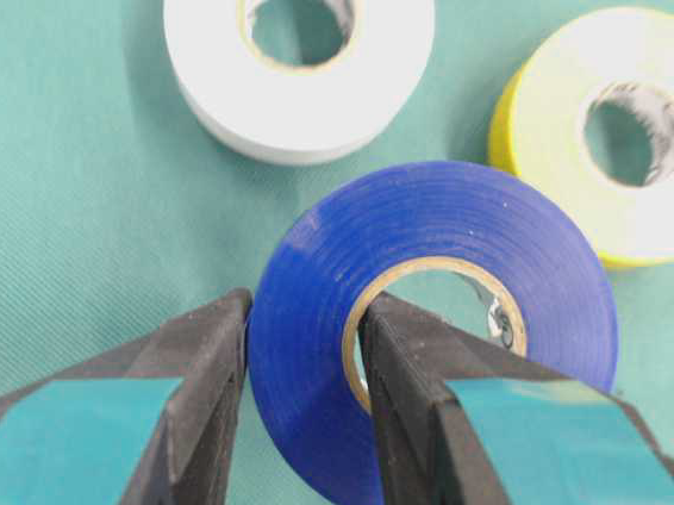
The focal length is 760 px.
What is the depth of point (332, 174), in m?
0.229
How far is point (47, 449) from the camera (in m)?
0.083
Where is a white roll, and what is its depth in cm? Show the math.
Location: (281, 113)
Edge pixels: (179, 82), (417, 82)
Size in the image = 417 − 179 = 238 px
True size ≈ 6.6 cm
Depth = focal length × true size / size in the image = 760 × 6.6 / 238 = 21.1 cm
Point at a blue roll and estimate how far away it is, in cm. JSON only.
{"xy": [472, 213], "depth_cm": 14.4}
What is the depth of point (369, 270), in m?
0.146
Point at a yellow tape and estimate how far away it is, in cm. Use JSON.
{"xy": [609, 56], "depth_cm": 21.8}
